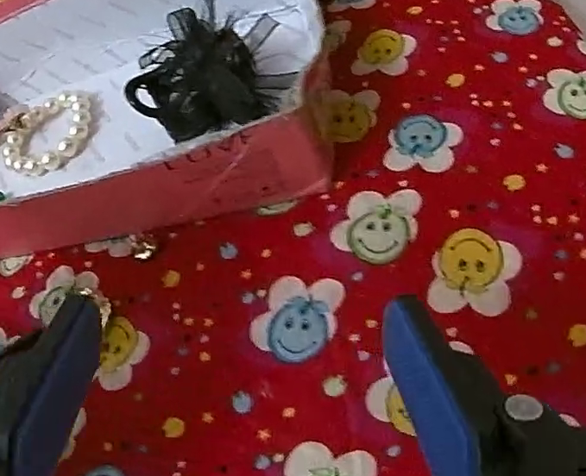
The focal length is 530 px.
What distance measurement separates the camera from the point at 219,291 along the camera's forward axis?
237mm

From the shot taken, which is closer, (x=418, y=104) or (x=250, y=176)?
(x=250, y=176)

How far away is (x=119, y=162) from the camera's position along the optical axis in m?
0.302

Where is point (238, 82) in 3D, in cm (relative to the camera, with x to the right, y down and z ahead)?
(-2.7, -7.9, 25.9)

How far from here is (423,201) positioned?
0.231 metres

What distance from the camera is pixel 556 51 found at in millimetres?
257

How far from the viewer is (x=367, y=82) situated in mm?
286

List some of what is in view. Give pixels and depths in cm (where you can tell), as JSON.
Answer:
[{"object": "bracelet", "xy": [53, 134]}, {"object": "black clip", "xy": [204, 78], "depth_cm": 26.0}, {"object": "box", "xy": [153, 191], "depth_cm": 23.8}]

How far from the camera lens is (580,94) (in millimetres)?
235

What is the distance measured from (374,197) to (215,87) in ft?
0.320

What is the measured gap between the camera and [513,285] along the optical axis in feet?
0.649

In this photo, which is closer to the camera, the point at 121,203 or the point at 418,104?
the point at 121,203

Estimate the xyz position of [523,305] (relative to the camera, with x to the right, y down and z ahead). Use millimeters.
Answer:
(90, 28, 192)

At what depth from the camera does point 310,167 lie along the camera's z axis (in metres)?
0.239

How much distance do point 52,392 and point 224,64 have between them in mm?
212

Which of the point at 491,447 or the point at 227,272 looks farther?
the point at 227,272

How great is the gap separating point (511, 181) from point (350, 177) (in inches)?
3.02

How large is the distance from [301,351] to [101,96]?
24.8 centimetres
